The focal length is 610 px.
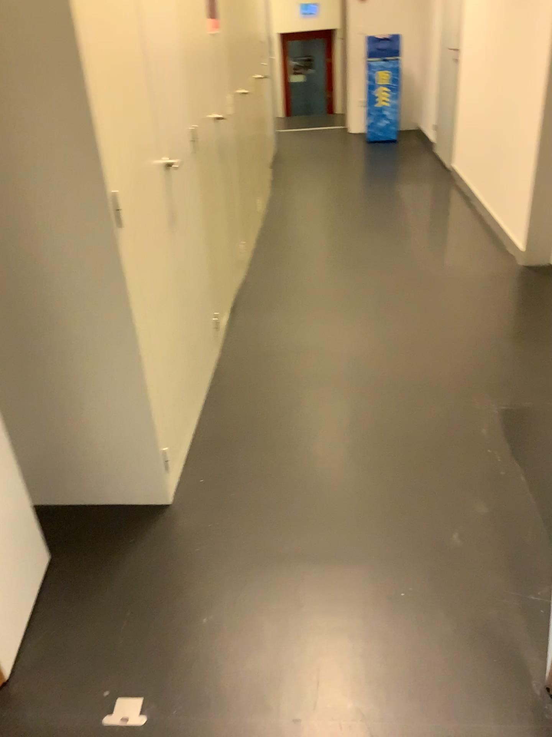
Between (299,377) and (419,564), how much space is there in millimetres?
1093

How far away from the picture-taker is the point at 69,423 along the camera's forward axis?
1851 mm

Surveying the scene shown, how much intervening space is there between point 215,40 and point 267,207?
6.91 ft

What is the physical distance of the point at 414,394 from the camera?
244cm

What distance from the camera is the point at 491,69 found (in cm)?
403

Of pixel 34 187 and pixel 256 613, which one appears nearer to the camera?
pixel 34 187

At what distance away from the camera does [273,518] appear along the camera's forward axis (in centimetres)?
189

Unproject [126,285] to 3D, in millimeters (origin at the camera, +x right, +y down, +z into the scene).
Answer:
(-395, -201, 1627)

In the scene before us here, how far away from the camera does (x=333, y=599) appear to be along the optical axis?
1612 millimetres

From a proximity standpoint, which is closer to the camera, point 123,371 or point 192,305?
point 123,371

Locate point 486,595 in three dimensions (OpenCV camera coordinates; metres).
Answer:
(0.55, 0.61, 1.59)

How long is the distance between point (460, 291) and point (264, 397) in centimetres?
143

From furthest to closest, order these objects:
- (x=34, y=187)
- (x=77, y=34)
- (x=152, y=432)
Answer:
1. (x=152, y=432)
2. (x=34, y=187)
3. (x=77, y=34)

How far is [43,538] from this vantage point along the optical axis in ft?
6.04

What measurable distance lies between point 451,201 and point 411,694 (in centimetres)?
417

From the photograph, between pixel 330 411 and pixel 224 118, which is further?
pixel 224 118

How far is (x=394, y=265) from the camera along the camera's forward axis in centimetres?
373

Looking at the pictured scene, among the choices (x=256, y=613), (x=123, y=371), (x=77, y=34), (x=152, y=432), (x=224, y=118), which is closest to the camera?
(x=77, y=34)

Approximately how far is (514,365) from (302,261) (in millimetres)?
1665

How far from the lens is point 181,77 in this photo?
2.22 metres

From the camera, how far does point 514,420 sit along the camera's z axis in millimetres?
2254

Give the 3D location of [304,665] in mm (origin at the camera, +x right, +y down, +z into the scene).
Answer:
(72, 725, 1454)

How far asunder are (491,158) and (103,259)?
10.7 ft
